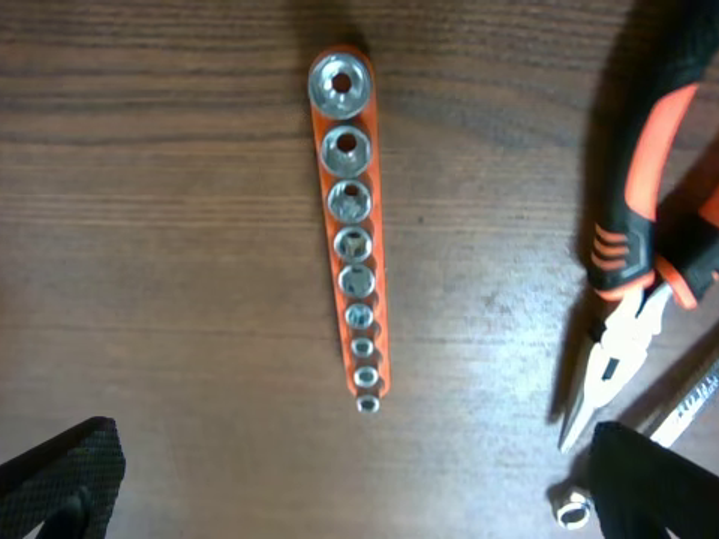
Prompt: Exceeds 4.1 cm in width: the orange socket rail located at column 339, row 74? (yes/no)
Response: no

